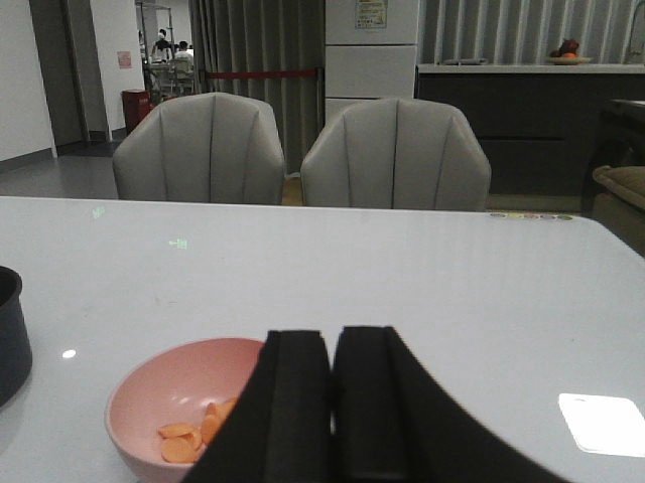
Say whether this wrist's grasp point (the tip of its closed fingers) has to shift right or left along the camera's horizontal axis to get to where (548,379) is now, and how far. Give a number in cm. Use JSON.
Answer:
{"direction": "right", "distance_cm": 20.1}

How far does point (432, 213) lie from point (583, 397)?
1.667ft

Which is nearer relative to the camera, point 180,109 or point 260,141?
point 260,141

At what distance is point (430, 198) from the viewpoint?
1.301 metres

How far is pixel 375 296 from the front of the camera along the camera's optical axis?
599 millimetres

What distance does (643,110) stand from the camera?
1.719 m

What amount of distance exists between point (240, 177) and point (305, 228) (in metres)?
0.631

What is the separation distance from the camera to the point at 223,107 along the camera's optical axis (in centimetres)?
144.6

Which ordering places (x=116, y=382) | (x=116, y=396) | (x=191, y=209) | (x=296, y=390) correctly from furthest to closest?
(x=191, y=209) → (x=116, y=382) → (x=116, y=396) → (x=296, y=390)

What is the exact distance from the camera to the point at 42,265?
0.691 m

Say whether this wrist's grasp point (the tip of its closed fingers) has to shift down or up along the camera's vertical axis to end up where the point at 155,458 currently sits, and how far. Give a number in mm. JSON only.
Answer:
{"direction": "down", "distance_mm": 127}

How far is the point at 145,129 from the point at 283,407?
4.688 feet

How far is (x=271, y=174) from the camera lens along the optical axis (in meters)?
1.310

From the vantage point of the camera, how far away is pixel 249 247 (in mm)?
754

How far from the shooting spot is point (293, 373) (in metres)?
0.092

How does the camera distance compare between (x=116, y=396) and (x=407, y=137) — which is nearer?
(x=116, y=396)

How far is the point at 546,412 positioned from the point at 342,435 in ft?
1.294

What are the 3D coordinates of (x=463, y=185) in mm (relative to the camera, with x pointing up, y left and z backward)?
(110, -353, -1227)

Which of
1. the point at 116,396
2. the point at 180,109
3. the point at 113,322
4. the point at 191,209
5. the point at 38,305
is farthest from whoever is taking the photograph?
the point at 180,109

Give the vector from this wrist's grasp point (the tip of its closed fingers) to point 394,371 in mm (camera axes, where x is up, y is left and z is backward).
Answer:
(6, -11, 24)

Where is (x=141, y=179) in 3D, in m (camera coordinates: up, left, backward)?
(0.141, 0.496, -1.388)

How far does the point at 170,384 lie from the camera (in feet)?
1.271

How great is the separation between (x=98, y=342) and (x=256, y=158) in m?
0.907

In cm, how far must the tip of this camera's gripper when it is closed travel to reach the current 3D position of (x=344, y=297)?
48.4

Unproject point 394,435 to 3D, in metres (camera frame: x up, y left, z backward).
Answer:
(-0.032, -0.012, -0.077)

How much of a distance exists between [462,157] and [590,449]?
3.081ft

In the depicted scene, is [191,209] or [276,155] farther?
[276,155]
